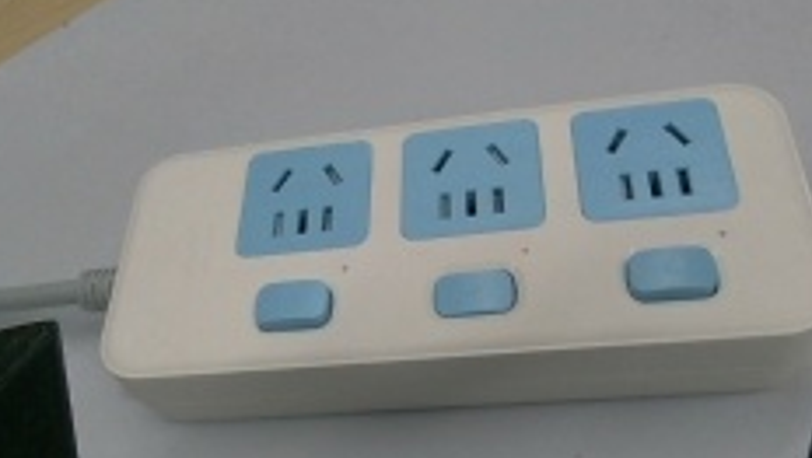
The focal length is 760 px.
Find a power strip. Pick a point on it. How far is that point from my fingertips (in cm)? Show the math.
Where the fingertips would meet: pixel (450, 389), depth ≈ 11.4 cm
Power strip: pixel (561, 253), depth ≈ 16.9 cm
Ahead = object depth - fingertip depth = 16.9 - 11.4 = 5.5 cm
Right of the fingertips ≈ 3.0 cm
Down from the fingertips ≈ -2.7 cm
Straight-line distance = sqrt(ahead^2 + right^2 + down^2) = sqrt(5.5^2 + 3.0^2 + (-2.7)^2) = 6.8 cm
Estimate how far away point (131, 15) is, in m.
0.298
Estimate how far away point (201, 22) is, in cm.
28.6
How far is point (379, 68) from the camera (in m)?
0.254
